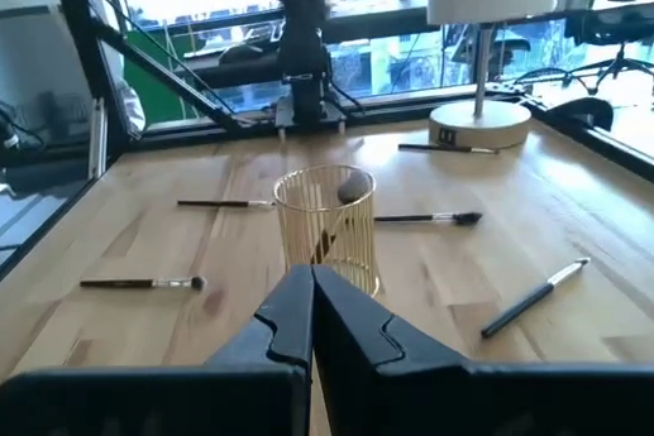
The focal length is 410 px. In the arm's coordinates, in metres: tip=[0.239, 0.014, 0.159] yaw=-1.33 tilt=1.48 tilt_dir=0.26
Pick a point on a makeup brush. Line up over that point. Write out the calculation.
Makeup brush: at (195, 282)
Spot straight below the gripper: below the image
Gap right in the image ≈ -0.114 m
Gap up in the image ≈ 0.234 m
Image right, in the arm's axes = (cos(yaw), sin(yaw)) = (cos(-1.33), sin(-1.33)) = (0.238, -0.971)
Image up, in the arm's axes = (-sin(yaw), cos(yaw)) = (0.971, 0.238)
Move = gap right * image right + gap up * image up = -0.114 * (0.238, -0.971) + 0.234 * (0.971, 0.238) = (0.200, 0.166) m
Goal = tip + move = (0.239, 0.014) + (0.200, 0.166) = (0.439, 0.180) m
Length of the move = sqrt(0.200^2 + 0.166^2) = 0.260 m
Lined up to begin with (within 0.02 m)? 0.260 >= 0.02, so no
